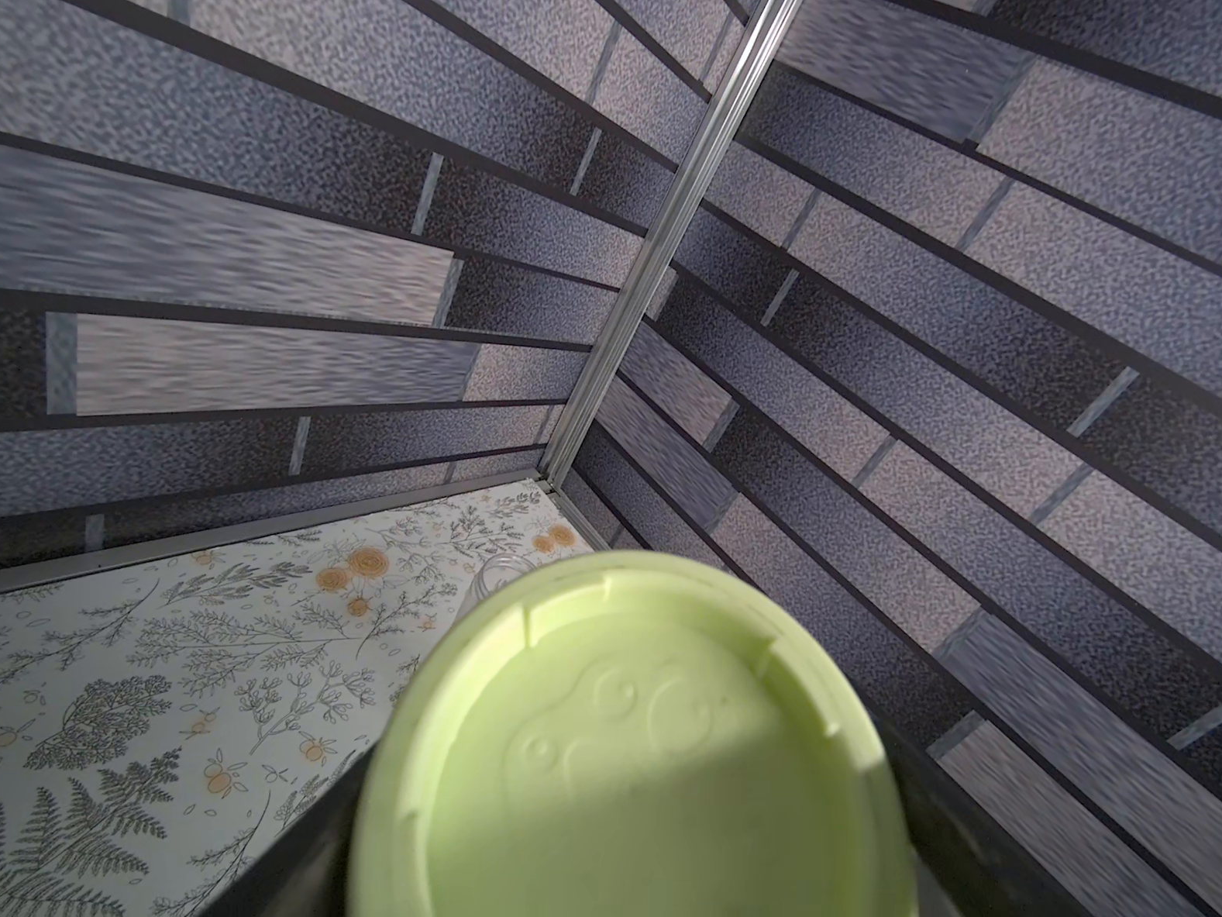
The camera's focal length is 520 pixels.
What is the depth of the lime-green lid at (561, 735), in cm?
7.7
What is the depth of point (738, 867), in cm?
7.6
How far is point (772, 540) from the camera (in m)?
0.695
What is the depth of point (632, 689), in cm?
8.9
